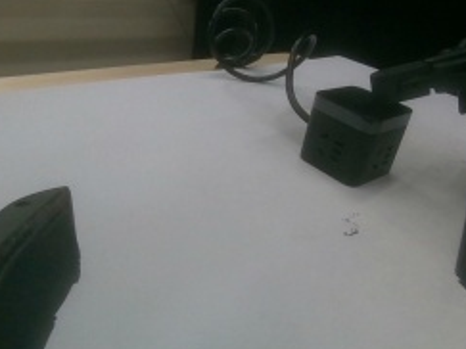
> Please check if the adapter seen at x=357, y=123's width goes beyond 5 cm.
Yes.
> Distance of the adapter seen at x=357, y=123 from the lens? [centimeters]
29.7
